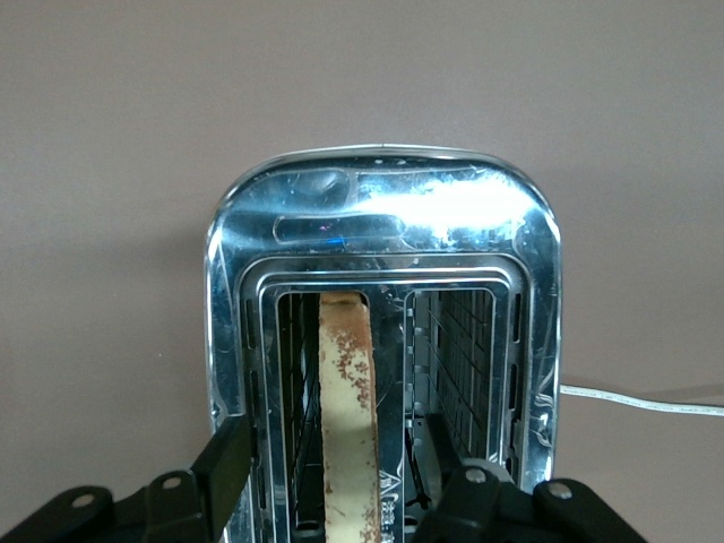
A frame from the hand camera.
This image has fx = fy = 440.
How far away from the viewer does the toast seen at [341, 480] sit? I need it in inches. Format: JSON
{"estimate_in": 5.7}
What is the depth value of point [482, 451]? I need it in inches. Format: JSON
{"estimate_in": 8.1}
How much distance separates the camera from point [82, 351]? I need it in inches. Format: JSON
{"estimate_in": 14.2}
Point [216, 218] is further than point [576, 489] by how much? I need it in inches. Format: JSON
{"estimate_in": 2.6}
Is distance camera to point [630, 156] smaller than 26in? Format: JSON
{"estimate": true}
What's the depth of point [125, 41] in this frame? I need it in inches. Format: JSON
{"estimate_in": 12.7}
